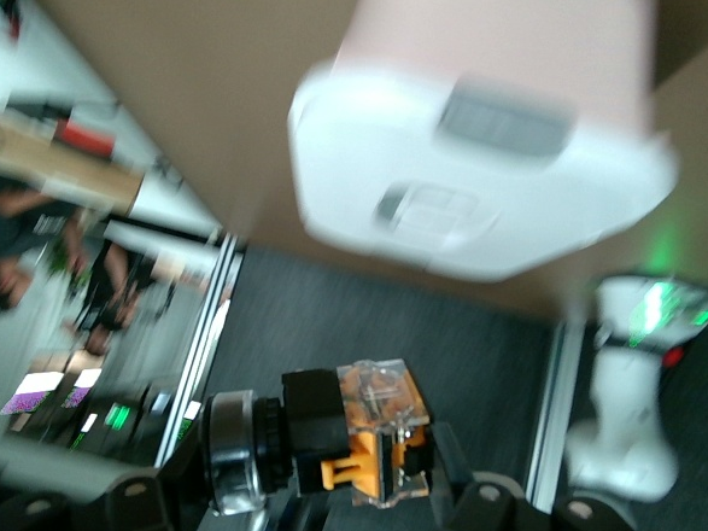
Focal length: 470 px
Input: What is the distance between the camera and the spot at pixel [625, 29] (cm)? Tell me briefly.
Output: 28.4 centimetres.
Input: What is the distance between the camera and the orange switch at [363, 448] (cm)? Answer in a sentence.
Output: The camera is 13.1 centimetres from the orange switch at [363, 448].
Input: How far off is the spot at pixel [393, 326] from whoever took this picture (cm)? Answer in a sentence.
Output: It's roughly 161.3 centimetres from the lens.
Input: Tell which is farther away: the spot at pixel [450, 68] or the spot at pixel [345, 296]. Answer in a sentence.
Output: I'd go with the spot at pixel [345, 296].
